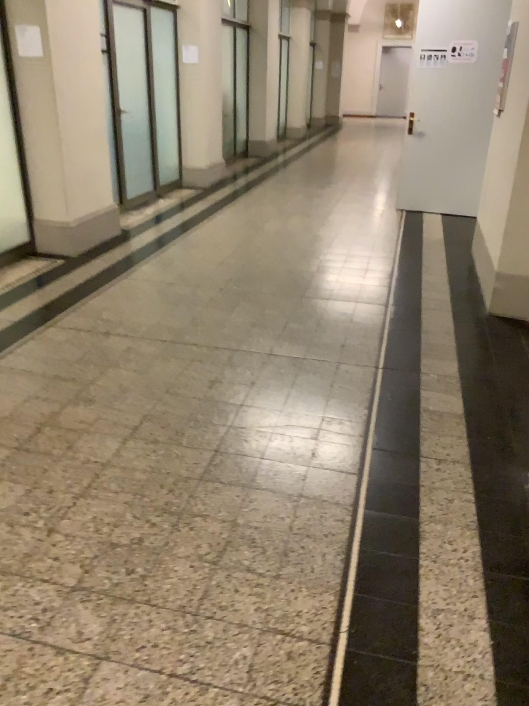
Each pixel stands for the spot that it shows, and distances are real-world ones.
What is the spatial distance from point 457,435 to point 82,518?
5.36 feet

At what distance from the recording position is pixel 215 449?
8.30 feet

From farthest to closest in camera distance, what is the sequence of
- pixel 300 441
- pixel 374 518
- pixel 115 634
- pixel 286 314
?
pixel 286 314 > pixel 300 441 > pixel 374 518 > pixel 115 634

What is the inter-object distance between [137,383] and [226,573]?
1.37 metres

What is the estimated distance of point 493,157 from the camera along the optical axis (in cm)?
469

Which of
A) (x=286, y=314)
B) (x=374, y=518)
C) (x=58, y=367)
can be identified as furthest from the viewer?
(x=286, y=314)

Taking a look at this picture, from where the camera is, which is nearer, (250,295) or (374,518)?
(374,518)

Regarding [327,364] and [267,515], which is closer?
[267,515]

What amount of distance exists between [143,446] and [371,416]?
1063 millimetres

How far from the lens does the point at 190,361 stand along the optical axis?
328 centimetres

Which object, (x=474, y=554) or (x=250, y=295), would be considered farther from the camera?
(x=250, y=295)

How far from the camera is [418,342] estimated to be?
358 cm

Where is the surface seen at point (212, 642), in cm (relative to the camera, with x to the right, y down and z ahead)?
(-14, 84, 167)

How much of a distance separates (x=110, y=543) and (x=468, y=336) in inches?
100

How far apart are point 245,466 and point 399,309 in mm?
2079

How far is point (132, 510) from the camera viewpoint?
2.16 metres

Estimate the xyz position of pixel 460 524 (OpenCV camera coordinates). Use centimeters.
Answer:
(71, 64, 212)

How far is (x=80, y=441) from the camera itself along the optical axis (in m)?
2.56

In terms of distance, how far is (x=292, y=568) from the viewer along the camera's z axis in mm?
1925

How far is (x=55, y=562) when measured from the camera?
1.92 m

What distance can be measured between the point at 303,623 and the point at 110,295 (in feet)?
9.90

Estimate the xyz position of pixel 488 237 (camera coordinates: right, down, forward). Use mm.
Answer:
(1706, -822, 4484)

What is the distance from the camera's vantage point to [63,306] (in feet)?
13.2
